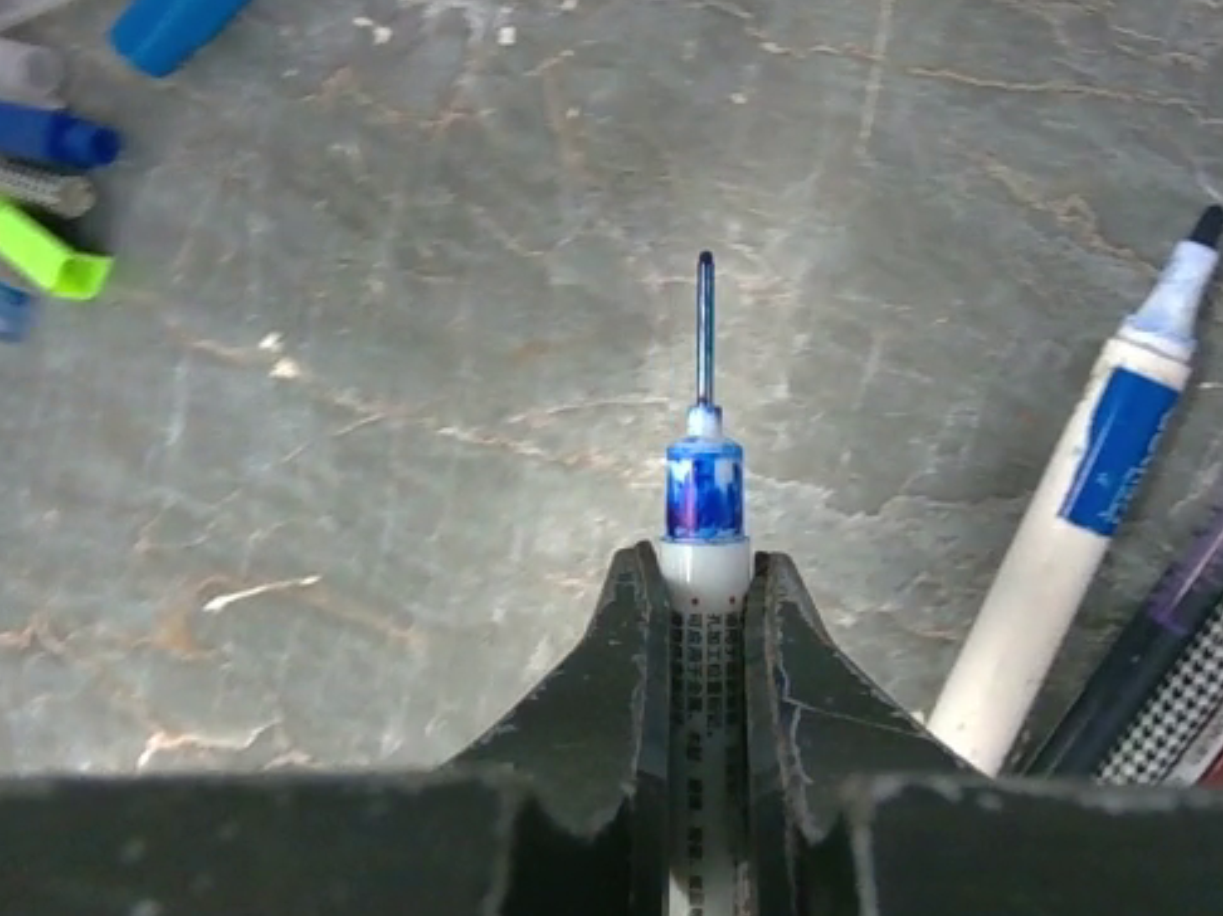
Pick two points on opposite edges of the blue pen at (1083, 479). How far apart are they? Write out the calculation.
True size ≈ 1.5 cm
Edges: (1050, 464), (1129, 502)
Size in the image = √((1129 − 1050)² + (502 − 464)²) = 88 px
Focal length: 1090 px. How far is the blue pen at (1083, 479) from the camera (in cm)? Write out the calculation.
Distance from the camera = focal length × true size ÷ size in the image = 1090 × 1.5 ÷ 88 = 18.6 cm
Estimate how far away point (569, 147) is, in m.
0.227
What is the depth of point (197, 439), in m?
0.260
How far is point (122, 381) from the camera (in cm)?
26.7
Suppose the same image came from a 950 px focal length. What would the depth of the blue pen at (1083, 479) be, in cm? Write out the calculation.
Distance from the camera = focal length × true size ÷ size in the image = 950 × 1.5 ÷ 88 = 16.2 cm
